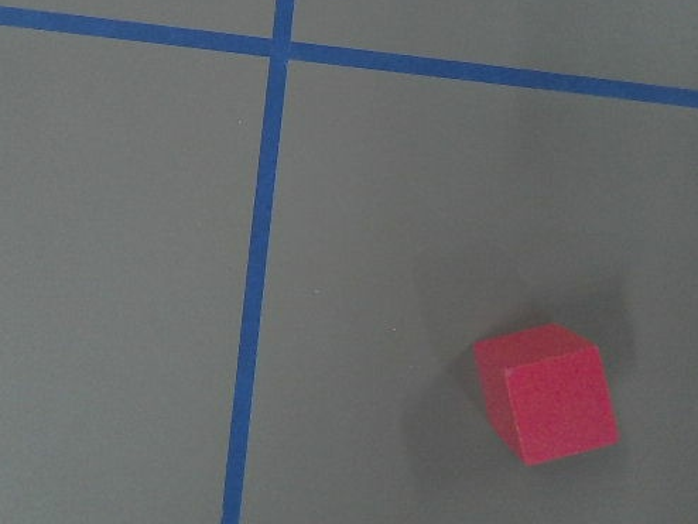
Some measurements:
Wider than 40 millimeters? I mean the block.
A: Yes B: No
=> A
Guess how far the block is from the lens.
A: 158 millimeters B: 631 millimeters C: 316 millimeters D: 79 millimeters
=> C
